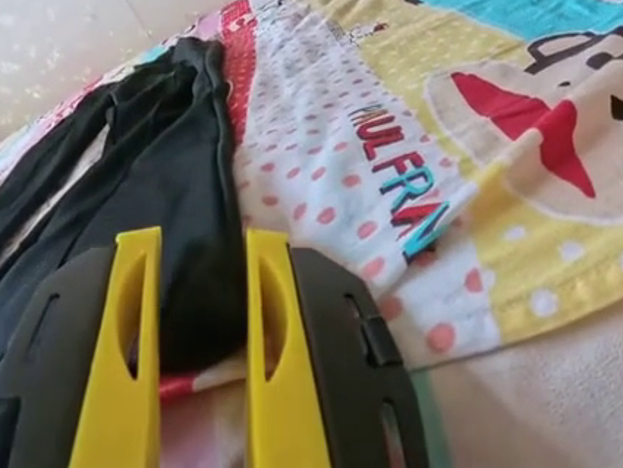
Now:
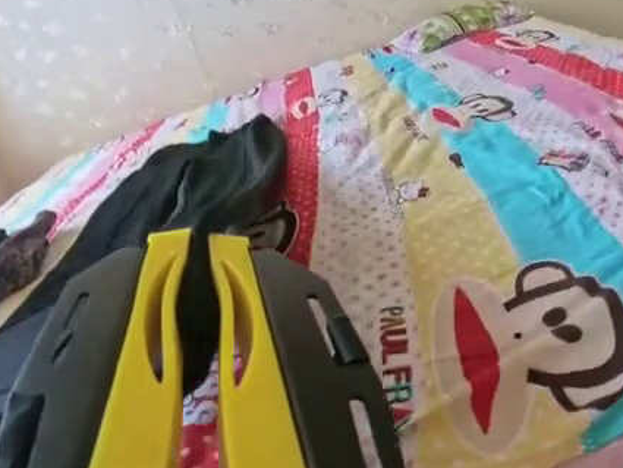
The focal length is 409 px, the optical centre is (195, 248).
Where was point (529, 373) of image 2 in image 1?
[613, 106]
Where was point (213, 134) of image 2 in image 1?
[148, 64]
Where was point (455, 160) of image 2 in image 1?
[411, 1]
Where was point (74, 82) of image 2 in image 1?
[4, 55]
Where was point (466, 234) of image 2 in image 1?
[444, 39]
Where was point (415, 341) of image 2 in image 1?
[412, 125]
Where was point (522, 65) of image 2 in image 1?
out of view
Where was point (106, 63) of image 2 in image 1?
[34, 28]
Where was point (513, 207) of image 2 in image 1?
[494, 9]
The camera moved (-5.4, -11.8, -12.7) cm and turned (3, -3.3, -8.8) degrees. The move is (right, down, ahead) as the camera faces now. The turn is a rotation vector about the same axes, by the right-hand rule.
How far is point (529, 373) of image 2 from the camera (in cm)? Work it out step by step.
In image 1: (613, 106)
Lens distortion: too large to triangulate
Estimated depth ≈ 23.3 cm
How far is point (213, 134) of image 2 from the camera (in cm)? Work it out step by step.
In image 1: (148, 64)
Lens distortion: too large to triangulate
Estimated depth ≈ 117.7 cm
